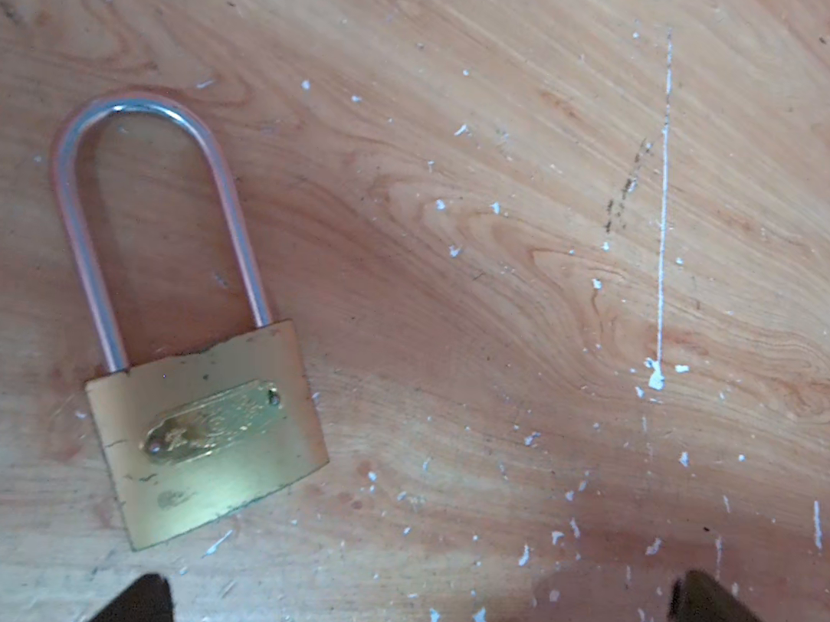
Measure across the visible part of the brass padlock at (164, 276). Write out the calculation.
Real size: about 11.6 cm
Opposite edges: (111, 94), (234, 510)
Apparent size = sqrt((234 - 111)^2 + (510 - 94)^2) = 434 px
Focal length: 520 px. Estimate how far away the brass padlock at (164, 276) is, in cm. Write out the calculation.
Distance = focal length * real size / apparent size = 520 * 11.6 / 434 = 13.9 cm
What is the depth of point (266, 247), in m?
0.172
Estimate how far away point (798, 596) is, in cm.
31.0
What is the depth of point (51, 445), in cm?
14.1
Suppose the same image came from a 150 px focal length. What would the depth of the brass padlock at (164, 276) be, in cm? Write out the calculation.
Distance = focal length * real size / apparent size = 150 * 11.6 / 434 = 4.0 cm
